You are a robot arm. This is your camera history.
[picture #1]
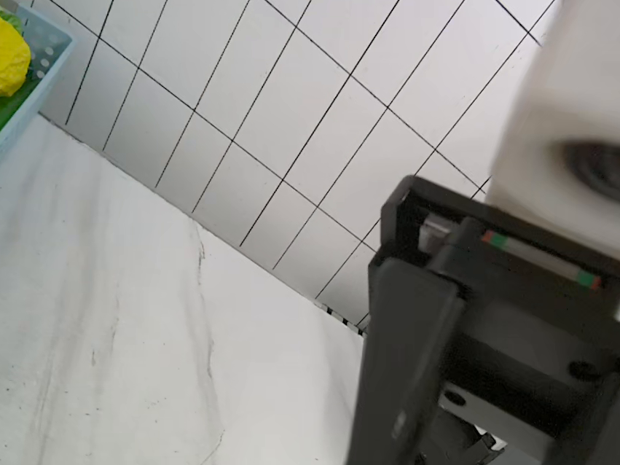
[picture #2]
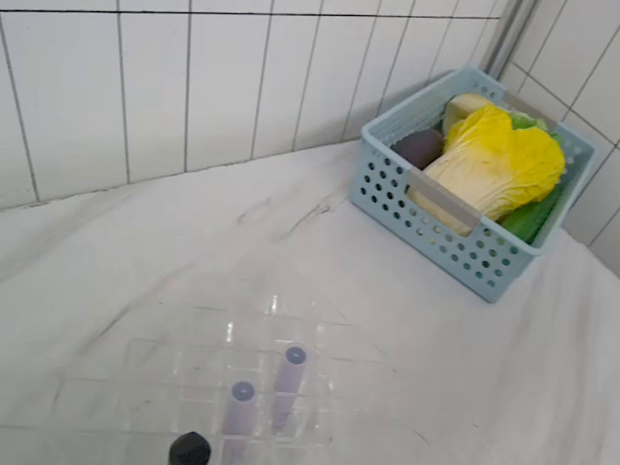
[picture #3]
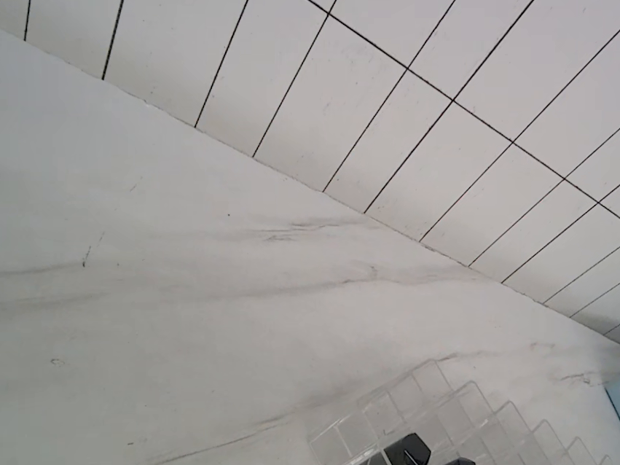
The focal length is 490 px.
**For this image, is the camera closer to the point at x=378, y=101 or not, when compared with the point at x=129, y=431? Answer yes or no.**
No.

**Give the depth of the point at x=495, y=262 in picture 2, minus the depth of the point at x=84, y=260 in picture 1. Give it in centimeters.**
-7.4 centimeters.

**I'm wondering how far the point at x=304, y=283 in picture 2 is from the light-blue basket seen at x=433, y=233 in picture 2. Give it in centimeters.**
13.7 centimeters.

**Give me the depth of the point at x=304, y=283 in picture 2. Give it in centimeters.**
43.8 centimeters.

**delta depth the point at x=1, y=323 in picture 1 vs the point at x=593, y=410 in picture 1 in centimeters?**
31.3 centimeters.

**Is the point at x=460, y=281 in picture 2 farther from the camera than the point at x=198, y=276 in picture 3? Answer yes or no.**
Yes.

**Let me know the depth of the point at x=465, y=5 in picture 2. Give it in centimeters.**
62.1 centimeters.

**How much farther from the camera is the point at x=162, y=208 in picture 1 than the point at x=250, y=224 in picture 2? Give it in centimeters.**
18.5 centimeters.

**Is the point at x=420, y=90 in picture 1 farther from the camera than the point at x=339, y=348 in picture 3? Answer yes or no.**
Yes.

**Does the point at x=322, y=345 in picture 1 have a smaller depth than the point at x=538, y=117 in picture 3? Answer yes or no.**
No.

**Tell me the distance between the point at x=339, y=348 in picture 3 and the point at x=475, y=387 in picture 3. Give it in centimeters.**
14.9 centimeters.

